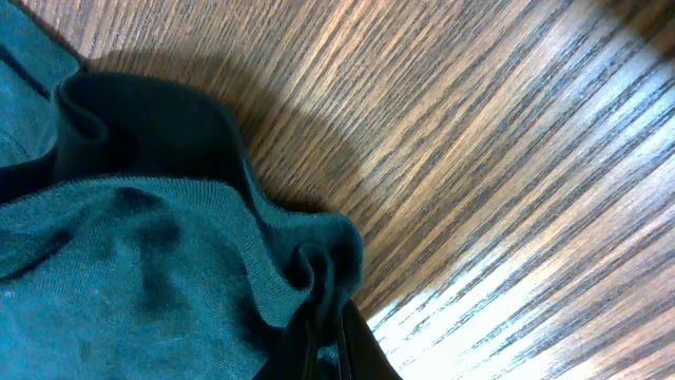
[request] What is the Euclidean distance between the surface at (171, 227) and the surface at (162, 236) (centimeters)?
[reply] 0.4cm.
[request] What's the z-distance of the surface at (162, 236) from the camera (centimeters)?
[reply] 9.3cm.
[request] Quick one: depth of the surface at (275, 75) (centimeters)?
[reply] 7.7cm.
[request] Is the gap between the camera and the surface at (492, 211) smaller than 4cm?
[reply] No.
[request] the depth at the surface at (52, 79) (centimeters)?
[reply] 9.1cm.
[request] Report the depth value at the surface at (379, 107). (Unit: centimeters)
[reply] 7.4cm.
[request] Find out if the surface at (118, 93) is farther than 4.3cm from the camera
[reply] Yes.
[request] Estimate the true distance between the surface at (379, 107) and the surface at (492, 211). (Unit: centimeters)
[reply] 3.4cm.
